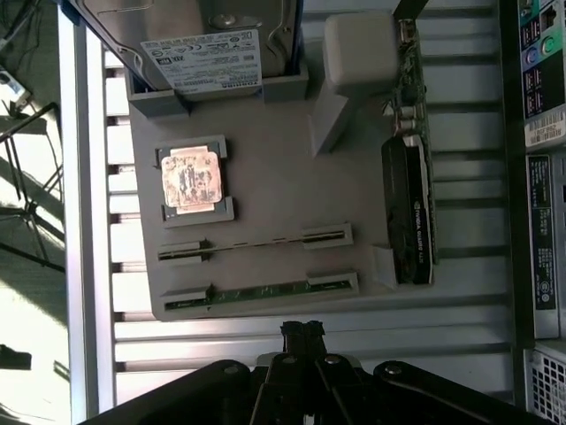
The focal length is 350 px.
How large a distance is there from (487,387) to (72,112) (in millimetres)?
406

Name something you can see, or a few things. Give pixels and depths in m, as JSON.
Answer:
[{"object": "expansion card", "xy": [409, 208], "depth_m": 0.205}, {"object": "hard drive", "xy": [208, 40], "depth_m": 0.185}, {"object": "square processor chip", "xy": [193, 177], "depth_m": 0.261}, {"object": "ram", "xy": [266, 289], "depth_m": 0.264}, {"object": "grey fixture tray", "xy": [275, 196], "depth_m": 0.275}]

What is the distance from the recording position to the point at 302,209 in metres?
0.274

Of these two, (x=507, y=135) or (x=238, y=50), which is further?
(x=507, y=135)

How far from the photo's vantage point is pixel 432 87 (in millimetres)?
285

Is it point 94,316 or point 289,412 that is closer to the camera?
point 289,412

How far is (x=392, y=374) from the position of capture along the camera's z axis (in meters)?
0.096

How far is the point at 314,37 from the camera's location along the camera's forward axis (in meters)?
0.285

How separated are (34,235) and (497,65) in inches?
50.17

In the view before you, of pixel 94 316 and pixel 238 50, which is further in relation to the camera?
pixel 94 316

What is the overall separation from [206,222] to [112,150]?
0.101 meters

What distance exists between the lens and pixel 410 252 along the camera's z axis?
0.211m

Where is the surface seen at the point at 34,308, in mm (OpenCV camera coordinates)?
(-797, 294, 1106)

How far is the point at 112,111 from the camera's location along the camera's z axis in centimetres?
28.2

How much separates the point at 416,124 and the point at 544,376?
217 mm

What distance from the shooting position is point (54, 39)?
112.1 cm

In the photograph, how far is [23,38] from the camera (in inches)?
44.15

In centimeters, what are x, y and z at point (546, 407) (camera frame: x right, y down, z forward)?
(19.9, 14.3, 25.9)
